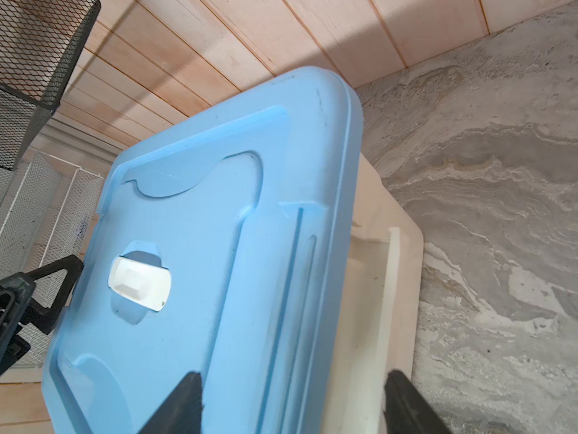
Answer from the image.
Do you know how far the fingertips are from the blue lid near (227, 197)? 0.097 m
